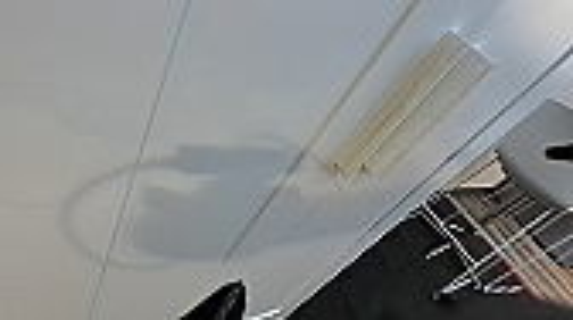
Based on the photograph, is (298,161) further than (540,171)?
No

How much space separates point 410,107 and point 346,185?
0.200 m

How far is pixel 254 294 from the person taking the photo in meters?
0.789

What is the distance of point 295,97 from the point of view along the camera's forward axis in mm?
324

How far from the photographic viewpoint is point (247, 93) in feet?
0.966

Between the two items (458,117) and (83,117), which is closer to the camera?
(83,117)

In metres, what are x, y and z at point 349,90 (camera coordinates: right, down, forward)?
(0.075, -0.088, 0.343)

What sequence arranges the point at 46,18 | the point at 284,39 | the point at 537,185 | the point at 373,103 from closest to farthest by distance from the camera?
the point at 46,18 < the point at 284,39 < the point at 373,103 < the point at 537,185

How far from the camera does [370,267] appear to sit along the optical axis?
162.4 centimetres

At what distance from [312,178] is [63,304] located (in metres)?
0.401

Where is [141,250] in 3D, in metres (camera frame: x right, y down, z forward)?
(-0.191, 0.111, 0.414)

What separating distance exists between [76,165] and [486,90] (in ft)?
1.796

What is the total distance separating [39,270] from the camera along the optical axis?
0.353 meters

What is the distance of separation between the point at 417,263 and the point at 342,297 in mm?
683

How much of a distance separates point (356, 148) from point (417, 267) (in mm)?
1679

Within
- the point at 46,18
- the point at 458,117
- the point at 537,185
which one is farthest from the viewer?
the point at 537,185

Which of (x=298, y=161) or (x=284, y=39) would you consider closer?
(x=284, y=39)

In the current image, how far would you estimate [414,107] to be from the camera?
1.159 ft

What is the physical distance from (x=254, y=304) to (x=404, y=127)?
2.260ft

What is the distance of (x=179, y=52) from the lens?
0.236m

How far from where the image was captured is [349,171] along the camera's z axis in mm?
422

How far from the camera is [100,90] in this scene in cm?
22.9

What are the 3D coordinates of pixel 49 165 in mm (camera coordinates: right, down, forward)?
(-196, -3, 256)
